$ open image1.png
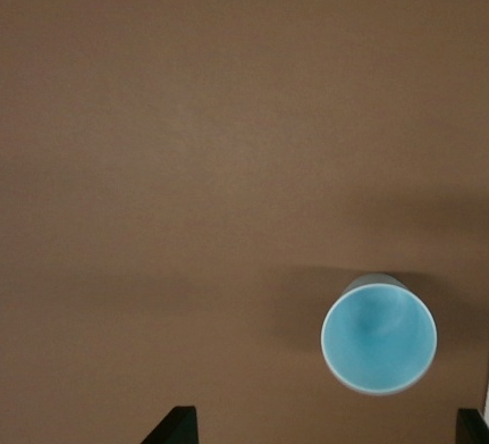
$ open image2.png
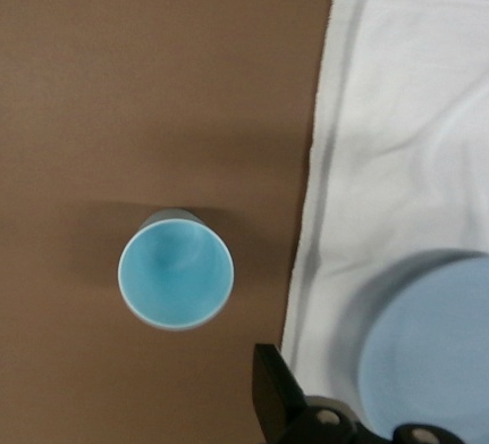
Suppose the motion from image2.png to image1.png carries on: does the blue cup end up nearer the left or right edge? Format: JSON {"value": "right"}
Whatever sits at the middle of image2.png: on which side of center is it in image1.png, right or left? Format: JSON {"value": "right"}
